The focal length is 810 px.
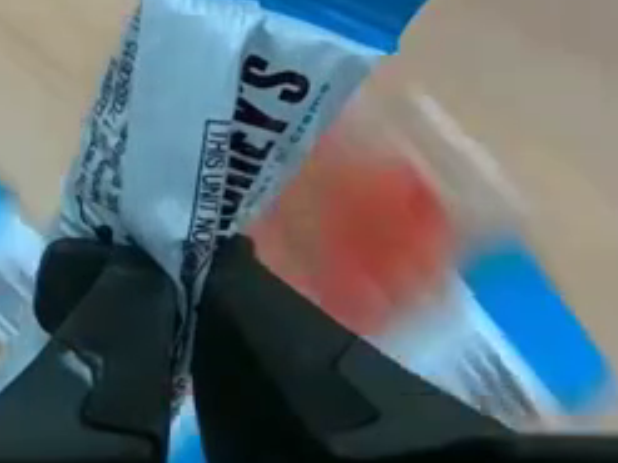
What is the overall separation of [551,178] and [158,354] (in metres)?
0.126

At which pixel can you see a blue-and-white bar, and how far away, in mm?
(226, 106), 89 mm

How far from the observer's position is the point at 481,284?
18.2cm

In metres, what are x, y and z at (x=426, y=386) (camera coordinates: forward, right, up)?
(0.073, 0.009, -0.013)

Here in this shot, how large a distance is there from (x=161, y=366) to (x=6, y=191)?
0.469 ft

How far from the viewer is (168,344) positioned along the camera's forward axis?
0.076 metres

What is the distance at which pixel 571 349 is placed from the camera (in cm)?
18.1

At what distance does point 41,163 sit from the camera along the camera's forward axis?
19.7 cm

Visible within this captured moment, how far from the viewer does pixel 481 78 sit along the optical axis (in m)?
0.180

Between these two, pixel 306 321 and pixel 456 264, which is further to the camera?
pixel 456 264

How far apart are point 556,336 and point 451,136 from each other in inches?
1.76

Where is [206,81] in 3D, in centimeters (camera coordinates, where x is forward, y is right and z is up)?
(8.8, -1.1, 1.6)

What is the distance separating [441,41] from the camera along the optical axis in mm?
180

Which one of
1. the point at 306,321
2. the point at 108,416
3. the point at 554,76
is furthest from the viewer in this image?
the point at 554,76

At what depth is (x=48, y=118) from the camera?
19.5 cm

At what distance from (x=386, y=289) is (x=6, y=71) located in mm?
106

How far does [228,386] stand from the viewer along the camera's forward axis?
0.084 meters

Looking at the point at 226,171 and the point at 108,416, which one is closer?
the point at 108,416
